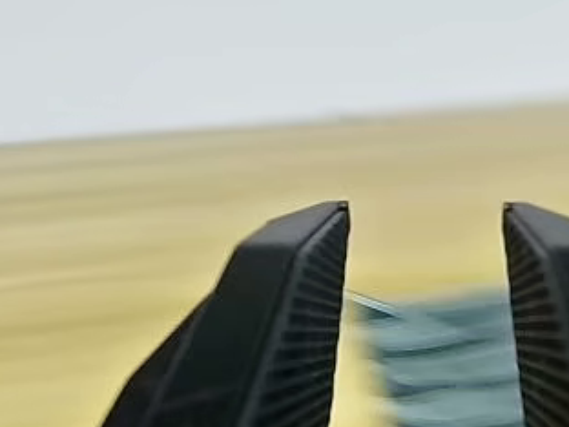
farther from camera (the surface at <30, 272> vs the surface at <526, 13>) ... The surface at <526, 13>.
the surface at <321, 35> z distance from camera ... 27.0 inches.
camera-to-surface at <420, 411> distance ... 11.0 inches.
